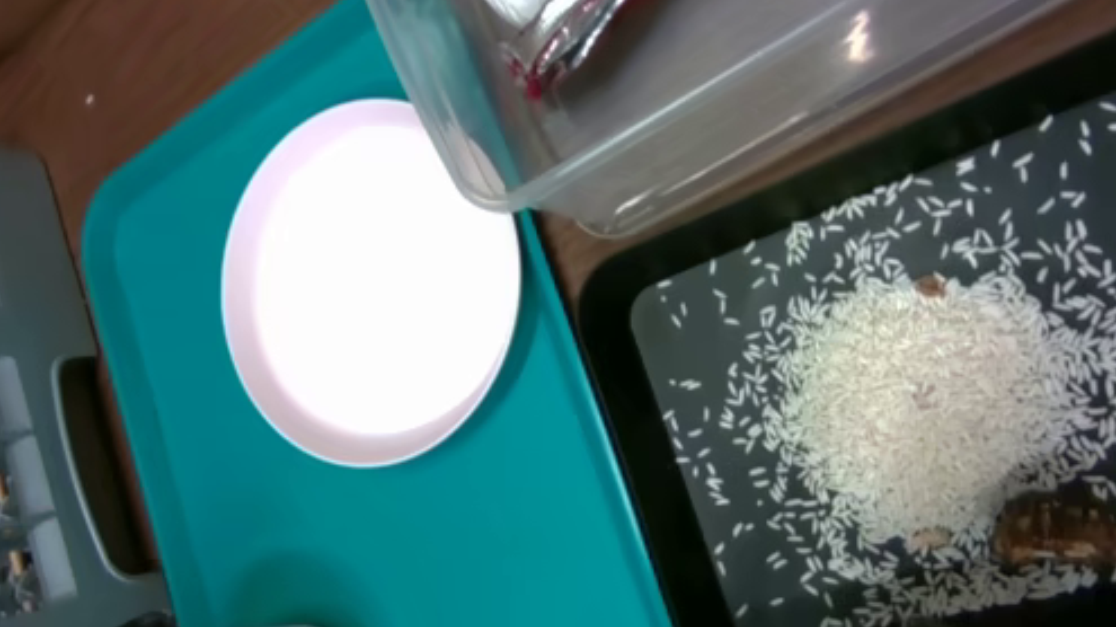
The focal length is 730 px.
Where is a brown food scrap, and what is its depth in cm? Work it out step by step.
Pixel: (1065, 526)
Endpoints: (1066, 490), (1067, 560)
Apparent size = √((1067 - 1066)² + (560 - 490)²) = 70 px
Real size ≈ 2.6 cm
Distance = focal length · real size / apparent size = 730 · 2.6 / 70 = 27.1 cm
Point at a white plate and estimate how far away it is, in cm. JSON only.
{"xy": [373, 265], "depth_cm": 39.1}
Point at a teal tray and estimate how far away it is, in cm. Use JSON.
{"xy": [458, 555], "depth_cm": 37.7}
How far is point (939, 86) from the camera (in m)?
0.282
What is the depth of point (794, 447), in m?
0.306
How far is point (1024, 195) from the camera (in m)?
0.269
